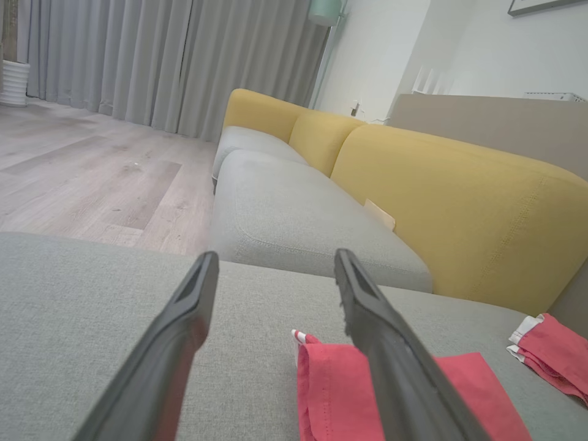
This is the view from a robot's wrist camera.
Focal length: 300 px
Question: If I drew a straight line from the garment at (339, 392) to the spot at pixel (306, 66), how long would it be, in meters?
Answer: 3.866 m

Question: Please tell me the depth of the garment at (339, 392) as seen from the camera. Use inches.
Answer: 8.7 in

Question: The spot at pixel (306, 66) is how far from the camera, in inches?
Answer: 140.5 in

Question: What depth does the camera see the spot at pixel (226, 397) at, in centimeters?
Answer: 23.5 cm

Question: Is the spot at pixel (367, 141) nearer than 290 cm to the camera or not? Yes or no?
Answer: yes

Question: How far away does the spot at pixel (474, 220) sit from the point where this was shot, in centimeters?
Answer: 79.5 cm

